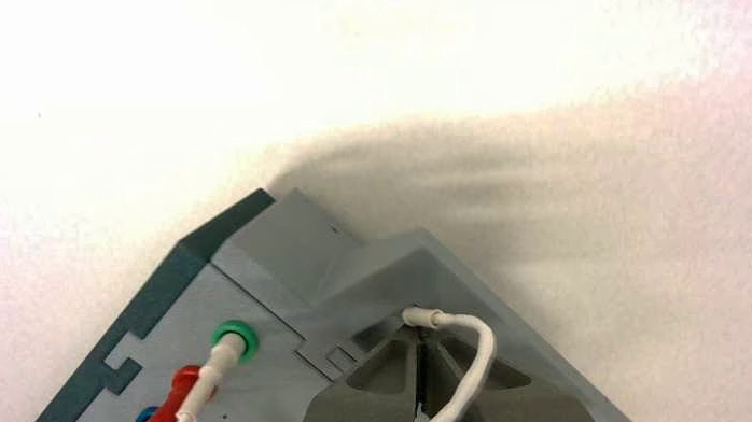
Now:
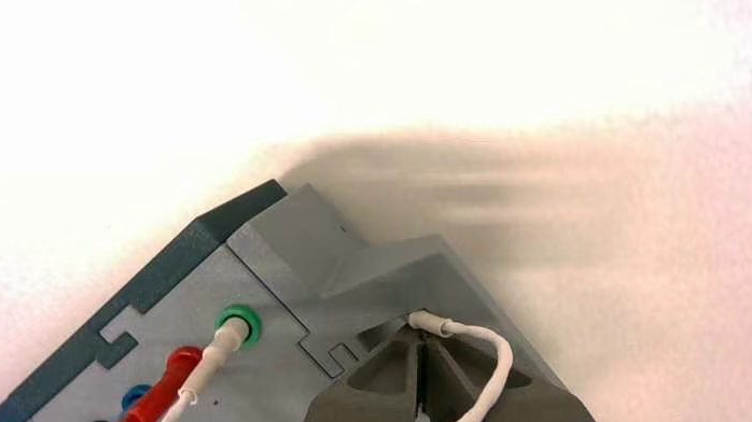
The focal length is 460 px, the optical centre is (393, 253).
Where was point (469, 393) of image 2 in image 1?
on the gripper
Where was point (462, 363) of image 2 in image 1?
on the gripper
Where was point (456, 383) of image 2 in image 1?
on the gripper
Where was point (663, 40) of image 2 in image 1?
out of view
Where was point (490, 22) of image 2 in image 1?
out of view
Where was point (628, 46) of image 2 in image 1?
out of view
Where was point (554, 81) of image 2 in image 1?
out of view
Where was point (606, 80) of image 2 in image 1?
out of view
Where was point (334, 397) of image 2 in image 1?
on the gripper
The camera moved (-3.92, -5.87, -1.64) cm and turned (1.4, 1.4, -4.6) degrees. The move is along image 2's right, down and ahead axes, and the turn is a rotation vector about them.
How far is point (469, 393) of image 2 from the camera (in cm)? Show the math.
In image 1: it moves with the camera, so can't triangulate
Estimated depth ≈ 8.7 cm
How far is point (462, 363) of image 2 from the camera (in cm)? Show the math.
In image 1: it moves with the camera, so can't triangulate
Estimated depth ≈ 10.3 cm
